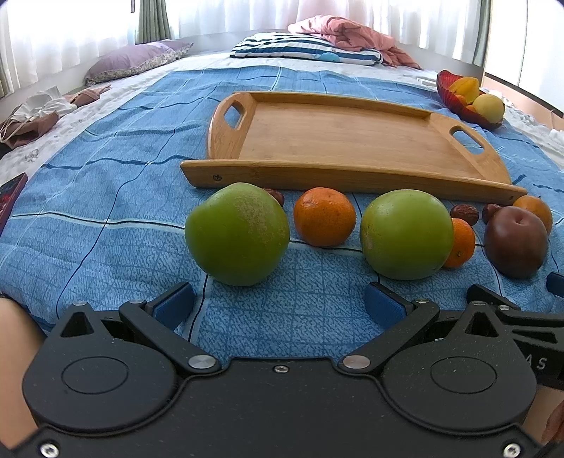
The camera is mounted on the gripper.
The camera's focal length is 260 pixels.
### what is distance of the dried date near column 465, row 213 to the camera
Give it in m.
approximately 0.185 m

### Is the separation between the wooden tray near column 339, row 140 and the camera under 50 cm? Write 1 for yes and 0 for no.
1

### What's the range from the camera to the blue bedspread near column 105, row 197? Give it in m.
approximately 0.209 m

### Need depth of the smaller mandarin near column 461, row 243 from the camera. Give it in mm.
approximately 145 mm

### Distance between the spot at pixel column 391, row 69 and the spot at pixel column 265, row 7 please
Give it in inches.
approximately 35.9 in

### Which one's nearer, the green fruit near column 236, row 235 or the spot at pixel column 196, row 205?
the green fruit near column 236, row 235

